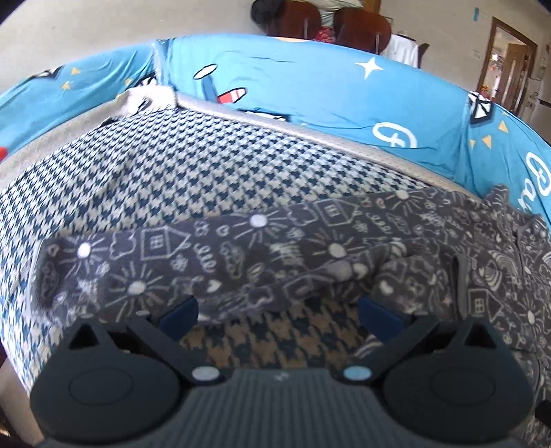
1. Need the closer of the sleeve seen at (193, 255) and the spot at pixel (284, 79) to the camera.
The nearer one is the sleeve seen at (193, 255).
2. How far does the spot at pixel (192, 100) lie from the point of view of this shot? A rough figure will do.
About 49 cm.
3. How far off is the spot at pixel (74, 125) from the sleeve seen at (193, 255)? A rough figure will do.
roughly 44 cm
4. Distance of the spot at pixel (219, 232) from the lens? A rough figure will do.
About 24 cm.
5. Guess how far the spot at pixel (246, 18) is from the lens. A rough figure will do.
It's about 118 cm away.
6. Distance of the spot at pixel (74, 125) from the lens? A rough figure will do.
36 cm.
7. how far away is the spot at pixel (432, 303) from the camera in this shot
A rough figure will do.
It's about 19 cm away.
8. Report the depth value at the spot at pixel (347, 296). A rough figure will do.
Approximately 20 cm.
